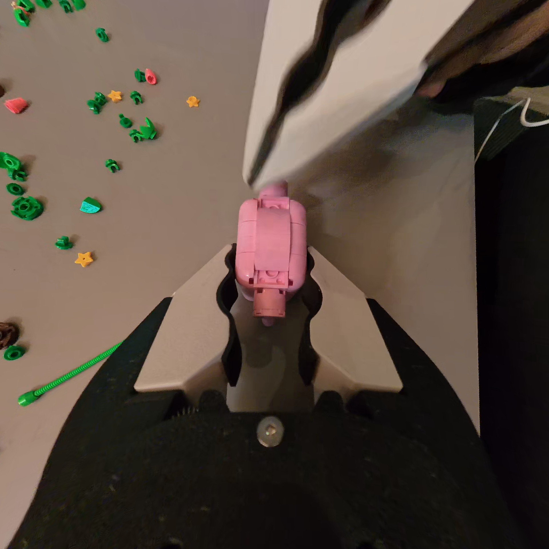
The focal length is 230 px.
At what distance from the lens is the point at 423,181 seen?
0.604ft

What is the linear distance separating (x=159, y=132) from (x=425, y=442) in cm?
23.1

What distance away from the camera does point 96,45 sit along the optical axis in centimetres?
19.6

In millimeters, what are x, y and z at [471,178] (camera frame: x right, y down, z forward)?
(160, -78, 188)

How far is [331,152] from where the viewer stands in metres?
0.186

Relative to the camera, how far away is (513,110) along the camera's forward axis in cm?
21.2

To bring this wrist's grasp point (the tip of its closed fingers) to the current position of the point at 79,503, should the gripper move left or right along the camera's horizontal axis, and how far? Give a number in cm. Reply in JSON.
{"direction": "left", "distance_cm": 3.5}

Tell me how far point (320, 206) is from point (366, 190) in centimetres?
4.0

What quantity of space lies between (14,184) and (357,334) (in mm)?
230

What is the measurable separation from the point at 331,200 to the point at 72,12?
28.4 cm

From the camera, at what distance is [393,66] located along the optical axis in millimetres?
68

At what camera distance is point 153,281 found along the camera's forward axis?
0.150 m

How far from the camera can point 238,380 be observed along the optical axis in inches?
5.41

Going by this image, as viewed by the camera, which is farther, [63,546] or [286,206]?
[286,206]

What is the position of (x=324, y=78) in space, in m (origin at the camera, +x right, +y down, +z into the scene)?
(0.019, -0.075, 0.088)

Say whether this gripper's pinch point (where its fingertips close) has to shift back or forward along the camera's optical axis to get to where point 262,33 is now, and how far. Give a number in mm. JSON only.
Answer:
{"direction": "forward", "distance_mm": 61}

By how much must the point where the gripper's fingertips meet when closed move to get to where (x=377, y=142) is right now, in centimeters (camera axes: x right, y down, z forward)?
(8.5, -9.5, 3.8)

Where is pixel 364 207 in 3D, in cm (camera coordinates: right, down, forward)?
(6.8, -5.1, 17.5)

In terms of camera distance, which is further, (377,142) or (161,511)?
(377,142)

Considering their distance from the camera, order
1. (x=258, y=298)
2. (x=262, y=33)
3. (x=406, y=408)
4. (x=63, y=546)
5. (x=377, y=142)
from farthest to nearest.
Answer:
(x=262, y=33) > (x=377, y=142) > (x=258, y=298) > (x=406, y=408) > (x=63, y=546)

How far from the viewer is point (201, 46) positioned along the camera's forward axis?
204 millimetres

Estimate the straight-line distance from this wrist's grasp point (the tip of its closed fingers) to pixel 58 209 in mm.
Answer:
151

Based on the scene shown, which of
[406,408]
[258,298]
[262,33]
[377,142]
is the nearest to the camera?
[406,408]

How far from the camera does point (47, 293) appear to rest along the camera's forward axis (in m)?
0.143

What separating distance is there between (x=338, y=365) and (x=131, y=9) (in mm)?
338

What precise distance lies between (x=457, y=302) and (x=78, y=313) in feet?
0.814

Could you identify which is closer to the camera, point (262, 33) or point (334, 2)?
point (334, 2)
